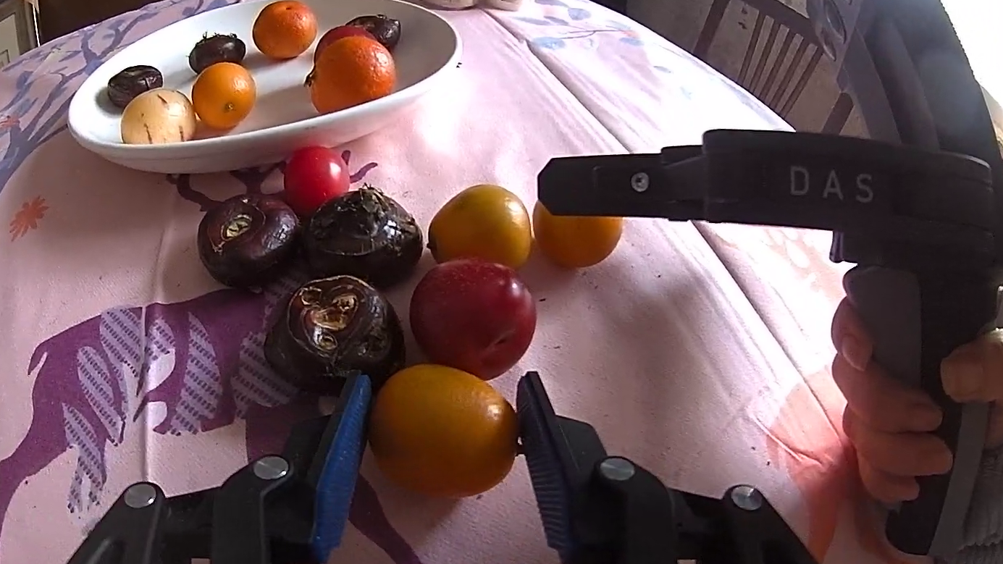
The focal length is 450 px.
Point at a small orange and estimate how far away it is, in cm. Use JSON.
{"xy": [441, 431], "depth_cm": 10.1}
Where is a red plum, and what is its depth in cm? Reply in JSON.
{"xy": [471, 316], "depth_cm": 12.3}
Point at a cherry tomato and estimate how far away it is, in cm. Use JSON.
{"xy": [316, 177], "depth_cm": 17.3}
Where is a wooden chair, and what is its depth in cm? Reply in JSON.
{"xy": [765, 45], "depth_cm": 61.1}
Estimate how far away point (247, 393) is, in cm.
13.3
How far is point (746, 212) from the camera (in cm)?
7.9
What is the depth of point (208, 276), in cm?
16.1
